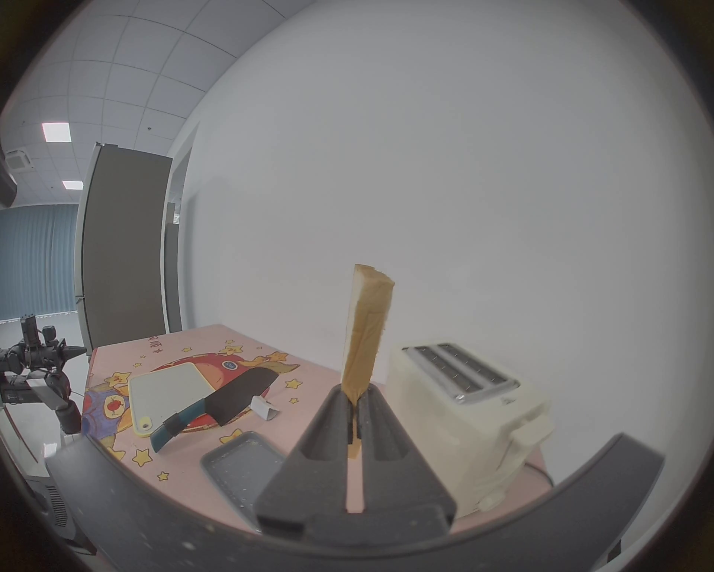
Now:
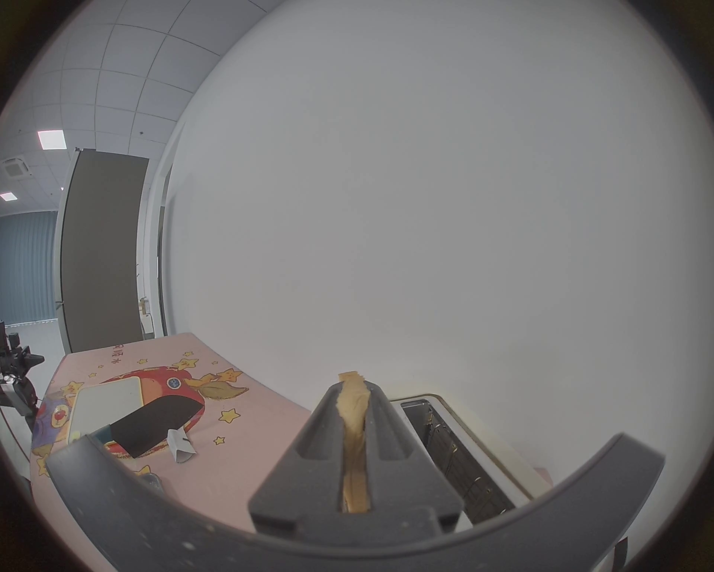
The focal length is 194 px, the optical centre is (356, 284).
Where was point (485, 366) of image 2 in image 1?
[477, 331]
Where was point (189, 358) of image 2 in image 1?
[233, 345]
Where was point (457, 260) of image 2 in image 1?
[462, 270]
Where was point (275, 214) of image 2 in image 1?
[332, 229]
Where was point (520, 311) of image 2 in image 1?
[496, 300]
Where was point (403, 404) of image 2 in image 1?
[437, 345]
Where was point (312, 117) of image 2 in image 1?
[362, 158]
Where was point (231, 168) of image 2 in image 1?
[278, 182]
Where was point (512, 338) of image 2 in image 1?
[492, 315]
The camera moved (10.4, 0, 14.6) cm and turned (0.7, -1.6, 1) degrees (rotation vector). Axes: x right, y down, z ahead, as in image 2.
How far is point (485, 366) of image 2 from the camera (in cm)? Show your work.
In image 1: (477, 331)
Lens distortion: too large to triangulate
Depth by eye ~ 18.1 cm
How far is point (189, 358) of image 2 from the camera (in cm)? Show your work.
In image 1: (233, 345)
Lens distortion: too large to triangulate
Depth by eye ~ 46.7 cm
